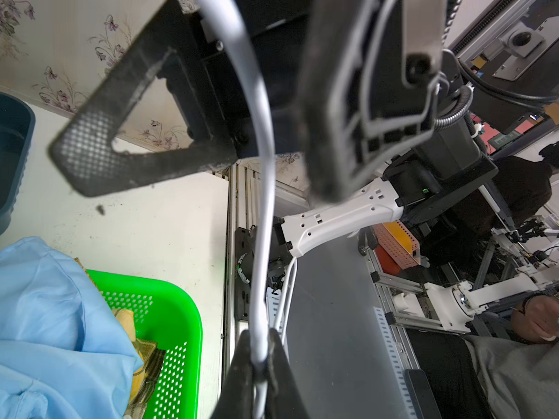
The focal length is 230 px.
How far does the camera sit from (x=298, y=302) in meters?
0.559

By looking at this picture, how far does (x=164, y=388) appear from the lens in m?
0.299

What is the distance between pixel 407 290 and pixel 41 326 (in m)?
0.979

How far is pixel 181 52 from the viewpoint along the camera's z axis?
86 millimetres

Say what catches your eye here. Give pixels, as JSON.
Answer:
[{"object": "dark teal bin", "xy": [16, 145]}, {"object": "white hanger", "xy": [265, 181]}]

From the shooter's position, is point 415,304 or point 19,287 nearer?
point 19,287

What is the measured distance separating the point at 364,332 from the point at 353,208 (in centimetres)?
38.8

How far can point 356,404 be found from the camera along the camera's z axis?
51.1cm

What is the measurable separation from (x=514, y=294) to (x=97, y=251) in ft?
4.085

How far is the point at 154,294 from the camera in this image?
305 millimetres

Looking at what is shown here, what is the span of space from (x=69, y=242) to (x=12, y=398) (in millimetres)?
244

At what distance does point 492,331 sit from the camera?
115.3cm

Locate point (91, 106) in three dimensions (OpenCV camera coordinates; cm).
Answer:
(-5.6, -2.9, 6.5)

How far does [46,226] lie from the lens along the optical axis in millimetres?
341

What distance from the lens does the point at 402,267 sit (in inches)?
49.75

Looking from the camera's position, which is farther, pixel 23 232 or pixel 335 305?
pixel 335 305

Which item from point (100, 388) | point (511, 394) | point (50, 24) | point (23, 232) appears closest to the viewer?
point (100, 388)

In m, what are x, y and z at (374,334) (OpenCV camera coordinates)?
(0.252, 0.315, 0.660)
